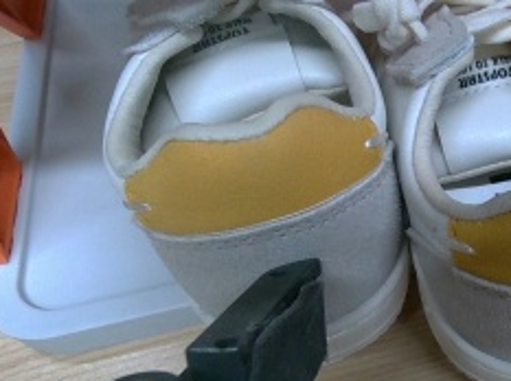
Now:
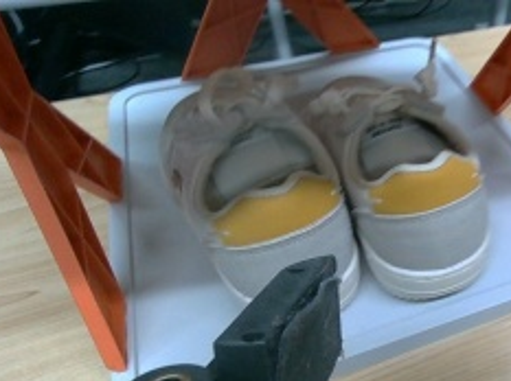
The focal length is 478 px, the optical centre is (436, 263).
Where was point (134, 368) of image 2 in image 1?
[20, 262]
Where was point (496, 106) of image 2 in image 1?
out of view
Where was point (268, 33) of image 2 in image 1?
out of view
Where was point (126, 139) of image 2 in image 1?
out of view
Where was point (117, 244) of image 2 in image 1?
[25, 95]
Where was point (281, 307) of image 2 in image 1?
on the gripper
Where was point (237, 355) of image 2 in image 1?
on the gripper
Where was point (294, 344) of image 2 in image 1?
on the gripper
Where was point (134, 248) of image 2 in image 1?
[49, 102]
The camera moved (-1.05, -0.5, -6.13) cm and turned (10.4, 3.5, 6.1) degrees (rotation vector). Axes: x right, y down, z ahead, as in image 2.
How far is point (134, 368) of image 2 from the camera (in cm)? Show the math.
Same point in image 1: (20, 262)
Lens distortion: too large to triangulate
Estimated depth ≈ 19.8 cm
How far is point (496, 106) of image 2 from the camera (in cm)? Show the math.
Same point in image 1: out of view, so can't triangulate
Estimated depth ≈ 31.6 cm
